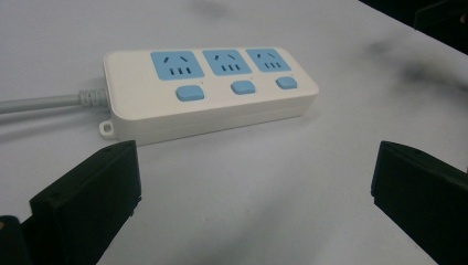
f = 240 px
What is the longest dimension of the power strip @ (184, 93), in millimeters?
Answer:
157mm.
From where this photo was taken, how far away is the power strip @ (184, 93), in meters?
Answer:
0.160m.
